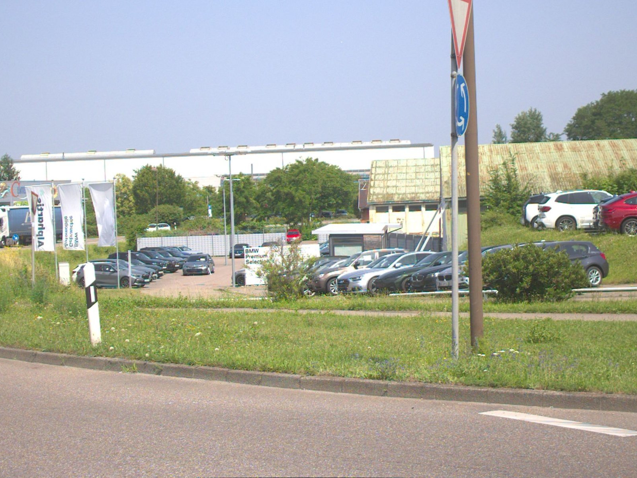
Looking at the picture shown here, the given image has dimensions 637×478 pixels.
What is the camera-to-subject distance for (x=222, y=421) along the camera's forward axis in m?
10.6

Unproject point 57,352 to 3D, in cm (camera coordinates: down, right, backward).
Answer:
(131, -304, -1584)

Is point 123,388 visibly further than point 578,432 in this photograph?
Yes

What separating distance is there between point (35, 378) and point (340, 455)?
5.81 metres

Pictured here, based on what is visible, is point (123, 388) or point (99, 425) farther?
point (123, 388)

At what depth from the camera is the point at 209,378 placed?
13425 mm

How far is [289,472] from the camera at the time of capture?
331 inches

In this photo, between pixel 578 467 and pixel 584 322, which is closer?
pixel 578 467

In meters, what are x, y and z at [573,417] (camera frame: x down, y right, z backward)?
(1.35, 1.94, -10.41)

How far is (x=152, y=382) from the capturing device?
528 inches

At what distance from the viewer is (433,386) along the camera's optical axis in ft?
38.7

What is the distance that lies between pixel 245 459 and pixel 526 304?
1890cm

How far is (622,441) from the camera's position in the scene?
30.5ft

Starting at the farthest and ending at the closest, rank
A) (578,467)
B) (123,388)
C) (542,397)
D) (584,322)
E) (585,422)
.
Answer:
(584,322) > (123,388) > (542,397) > (585,422) > (578,467)

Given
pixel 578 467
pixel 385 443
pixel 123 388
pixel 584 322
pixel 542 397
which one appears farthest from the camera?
pixel 584 322

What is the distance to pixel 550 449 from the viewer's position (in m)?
8.93

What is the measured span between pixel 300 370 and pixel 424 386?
1.52m

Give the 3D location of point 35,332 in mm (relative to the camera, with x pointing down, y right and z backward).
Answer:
(1237, -3755, -18030)

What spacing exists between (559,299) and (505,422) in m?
17.5

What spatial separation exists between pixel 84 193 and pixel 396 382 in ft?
208

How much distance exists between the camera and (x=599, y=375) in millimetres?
12944

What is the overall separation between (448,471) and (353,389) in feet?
12.8

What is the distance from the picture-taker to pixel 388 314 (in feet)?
87.7
